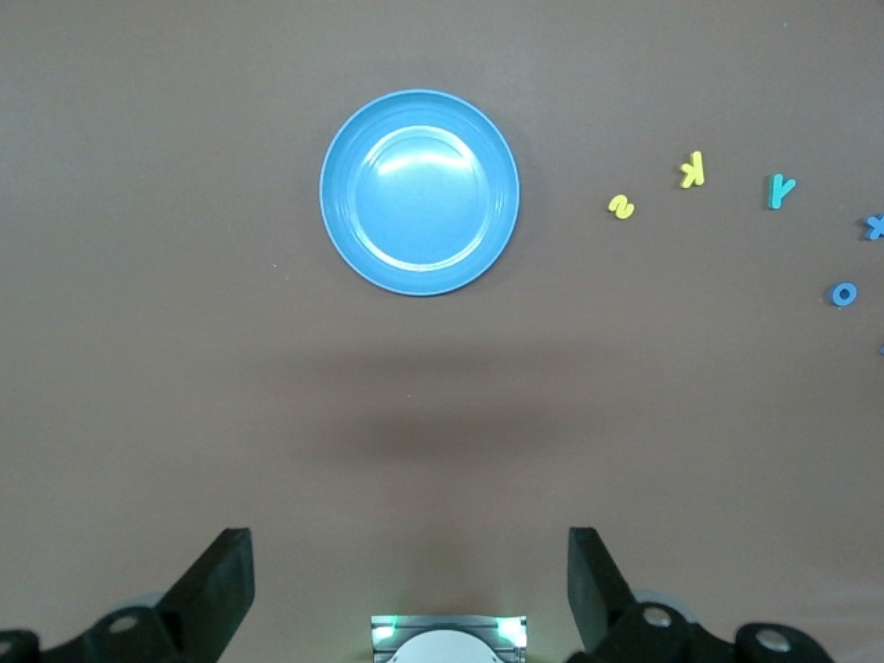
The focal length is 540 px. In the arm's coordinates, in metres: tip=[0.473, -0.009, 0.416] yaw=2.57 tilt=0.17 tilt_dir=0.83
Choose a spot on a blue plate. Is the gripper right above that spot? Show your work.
Blue plate: at (419, 183)
Spot straight below the gripper: (447, 296)
Error right in the picture ≈ -0.027 m
Error up in the picture ≈ 0.117 m
Picture right, in the arm's axes = (cos(yaw), sin(yaw)) = (cos(2.57), sin(2.57)) = (-0.841, 0.541)
Picture up, in the arm's axes = (-sin(yaw), cos(yaw)) = (-0.541, -0.841)
Move = error right × picture right + error up × picture up = -0.027 × (-0.841, 0.541) + 0.117 × (-0.541, -0.841) = (-0.041, -0.113) m
Goal = tip + move = (0.473, -0.009) + (-0.041, -0.113) = (0.432, -0.122) m
Length of the move = √((-0.041)² + (-0.113)²) = 0.120 m
Lined up (within 0.02 m)? 0.120 ≥ 0.02, so no
